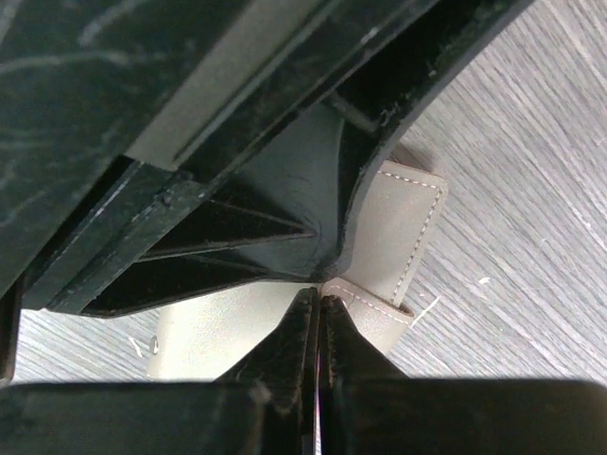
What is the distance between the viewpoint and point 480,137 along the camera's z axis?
14.8cm

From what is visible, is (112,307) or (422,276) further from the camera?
(422,276)

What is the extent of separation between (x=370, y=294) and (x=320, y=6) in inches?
4.99

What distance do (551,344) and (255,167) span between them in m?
0.165

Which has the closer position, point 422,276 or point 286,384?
point 286,384

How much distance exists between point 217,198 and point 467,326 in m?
0.132

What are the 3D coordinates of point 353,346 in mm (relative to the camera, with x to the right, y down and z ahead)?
(10, 25, 95)

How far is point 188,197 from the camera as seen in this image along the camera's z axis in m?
0.058

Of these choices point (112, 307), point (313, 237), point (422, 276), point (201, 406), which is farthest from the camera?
point (422, 276)

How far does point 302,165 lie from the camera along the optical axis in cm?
8.4

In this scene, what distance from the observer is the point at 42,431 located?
0.105 feet

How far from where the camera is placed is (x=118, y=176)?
0.055 meters

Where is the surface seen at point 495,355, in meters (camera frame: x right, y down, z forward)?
(0.081, 0.054, 0.189)

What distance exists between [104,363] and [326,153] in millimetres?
151

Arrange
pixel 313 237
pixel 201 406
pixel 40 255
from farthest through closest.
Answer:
1. pixel 313 237
2. pixel 40 255
3. pixel 201 406

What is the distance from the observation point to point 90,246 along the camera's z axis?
6.6 cm

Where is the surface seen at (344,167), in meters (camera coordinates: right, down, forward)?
(0.007, -0.011, 0.082)

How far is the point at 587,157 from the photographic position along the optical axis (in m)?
0.151

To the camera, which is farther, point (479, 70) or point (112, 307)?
point (479, 70)

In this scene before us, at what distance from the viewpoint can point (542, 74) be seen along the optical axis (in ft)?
0.458

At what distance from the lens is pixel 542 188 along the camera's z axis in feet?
0.513

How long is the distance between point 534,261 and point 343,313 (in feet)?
0.301
